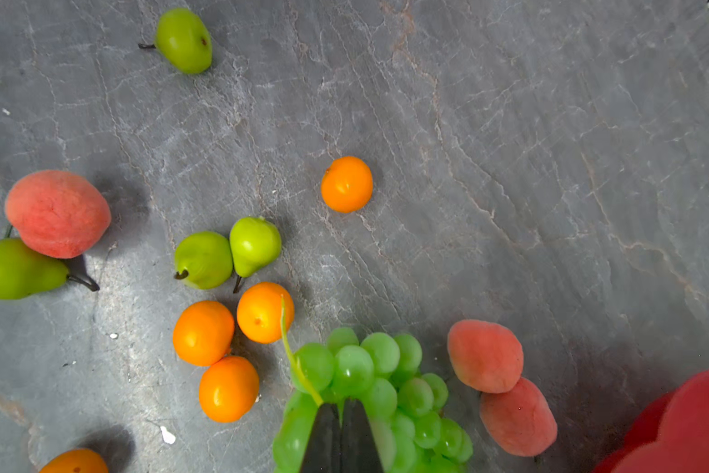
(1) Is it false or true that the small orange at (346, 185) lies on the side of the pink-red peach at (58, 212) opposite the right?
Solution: False
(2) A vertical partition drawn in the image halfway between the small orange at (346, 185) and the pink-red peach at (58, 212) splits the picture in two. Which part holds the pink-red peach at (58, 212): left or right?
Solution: Left
